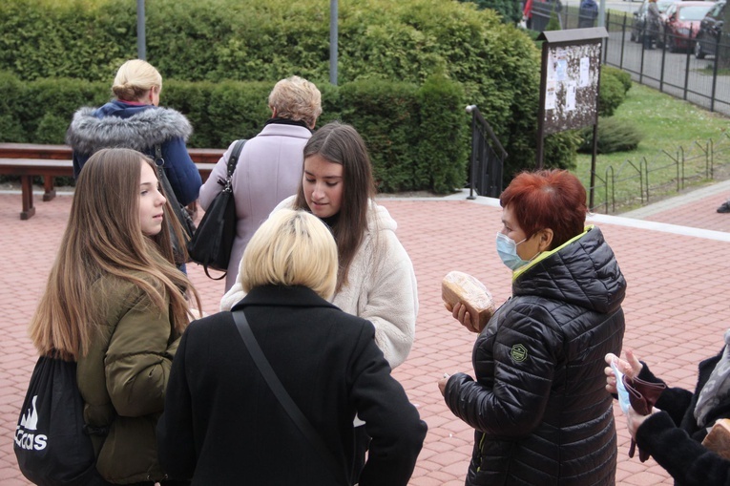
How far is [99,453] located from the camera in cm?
296

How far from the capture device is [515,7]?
30828mm

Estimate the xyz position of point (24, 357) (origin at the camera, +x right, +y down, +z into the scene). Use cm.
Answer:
(-238, 80, 649)

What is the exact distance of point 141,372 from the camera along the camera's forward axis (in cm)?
287

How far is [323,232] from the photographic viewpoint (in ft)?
8.56

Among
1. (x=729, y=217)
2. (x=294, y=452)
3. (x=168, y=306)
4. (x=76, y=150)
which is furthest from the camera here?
(x=729, y=217)

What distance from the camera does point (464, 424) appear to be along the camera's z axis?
5543 millimetres

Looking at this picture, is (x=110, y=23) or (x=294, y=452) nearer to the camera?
(x=294, y=452)

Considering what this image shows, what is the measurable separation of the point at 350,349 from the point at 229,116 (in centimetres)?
1052

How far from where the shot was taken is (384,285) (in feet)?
11.1

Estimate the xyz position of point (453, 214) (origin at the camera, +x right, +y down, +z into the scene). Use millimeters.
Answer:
(1100, -355, 11539)

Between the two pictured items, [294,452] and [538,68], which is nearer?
[294,452]

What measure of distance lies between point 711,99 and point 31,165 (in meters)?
17.9

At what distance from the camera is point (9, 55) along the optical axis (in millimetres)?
13602

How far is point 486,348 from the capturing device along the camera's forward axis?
3.04m

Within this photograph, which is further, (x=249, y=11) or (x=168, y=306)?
(x=249, y=11)

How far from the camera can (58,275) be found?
3.04m

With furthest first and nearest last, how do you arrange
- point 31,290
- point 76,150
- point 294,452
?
point 31,290 → point 76,150 → point 294,452

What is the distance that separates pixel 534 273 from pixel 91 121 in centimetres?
331

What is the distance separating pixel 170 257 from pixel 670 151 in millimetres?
17082

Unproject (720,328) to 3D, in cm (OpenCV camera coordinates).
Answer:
(280, 68, 732)

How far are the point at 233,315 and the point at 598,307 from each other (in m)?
1.19

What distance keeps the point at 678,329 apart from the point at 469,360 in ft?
6.17
